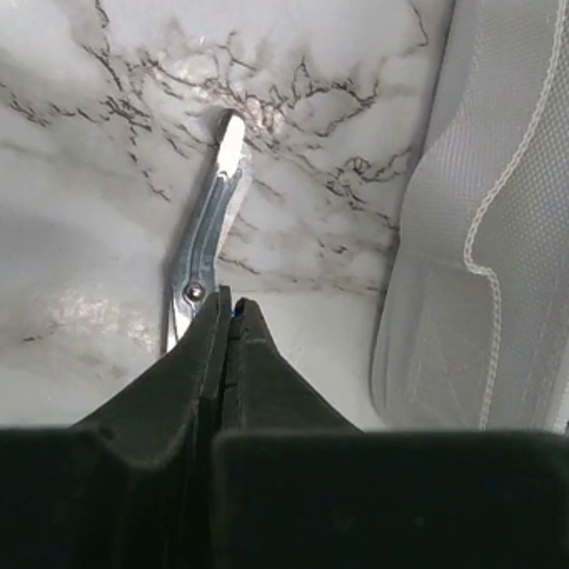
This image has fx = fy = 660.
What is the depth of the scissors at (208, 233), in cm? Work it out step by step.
True size ≈ 1.3 cm
Opposite edges: (185, 226), (225, 239)
Apparent size = √((225 − 185)² + (239 − 226)²) = 42 px
Depth = focal length × true size ÷ apparent size = 660 × 1.3 ÷ 42 = 20.4 cm
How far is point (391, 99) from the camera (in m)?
0.219
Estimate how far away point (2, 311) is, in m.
0.181
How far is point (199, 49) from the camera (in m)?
0.187
